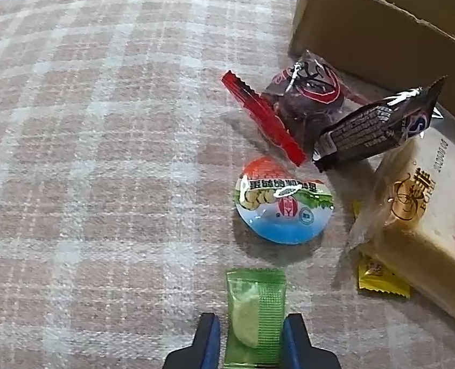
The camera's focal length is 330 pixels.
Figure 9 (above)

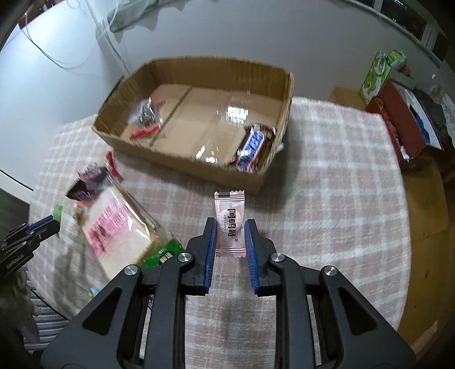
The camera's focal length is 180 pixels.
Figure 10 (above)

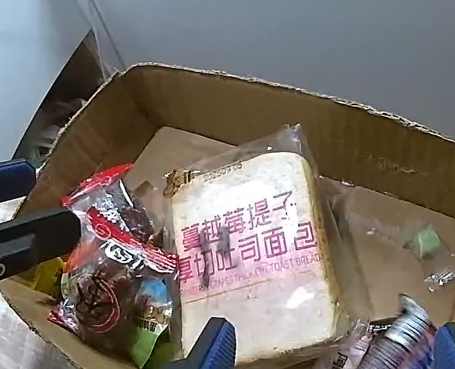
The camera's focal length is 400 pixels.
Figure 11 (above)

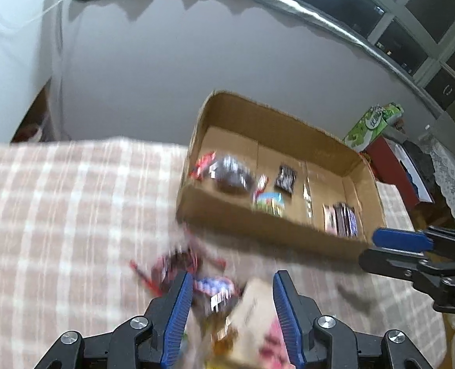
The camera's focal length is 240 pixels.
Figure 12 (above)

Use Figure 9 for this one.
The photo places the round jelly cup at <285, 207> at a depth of 5 inches.
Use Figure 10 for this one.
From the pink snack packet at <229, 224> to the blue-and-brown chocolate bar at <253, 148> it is 4 inches.
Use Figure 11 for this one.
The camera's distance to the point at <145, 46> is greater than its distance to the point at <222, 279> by 22 inches.
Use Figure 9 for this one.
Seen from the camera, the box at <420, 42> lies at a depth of 6 inches.
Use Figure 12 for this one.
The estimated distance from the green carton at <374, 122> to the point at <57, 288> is 40 inches.
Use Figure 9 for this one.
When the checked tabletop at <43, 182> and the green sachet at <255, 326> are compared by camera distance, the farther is the checked tabletop.
